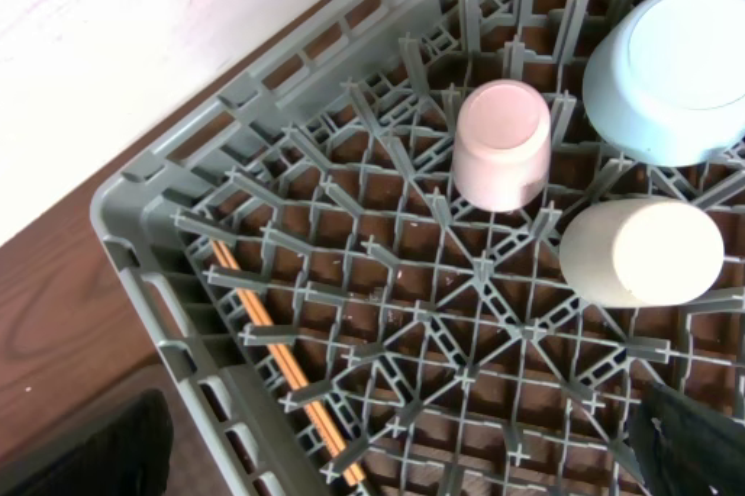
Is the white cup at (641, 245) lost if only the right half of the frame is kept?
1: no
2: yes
1
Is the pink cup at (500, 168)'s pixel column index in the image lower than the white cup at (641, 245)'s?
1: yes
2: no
1
